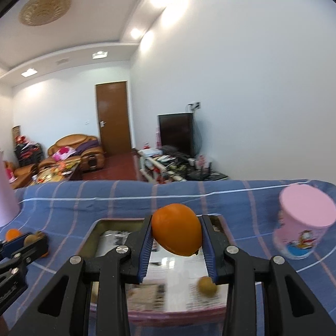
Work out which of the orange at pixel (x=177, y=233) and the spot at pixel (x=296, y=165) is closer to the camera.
The orange at pixel (x=177, y=233).

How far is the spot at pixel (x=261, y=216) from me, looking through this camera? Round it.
Approximately 24 cm.

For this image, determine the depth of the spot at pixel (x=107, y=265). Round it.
Approximately 6 cm.

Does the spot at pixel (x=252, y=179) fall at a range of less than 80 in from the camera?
Yes.

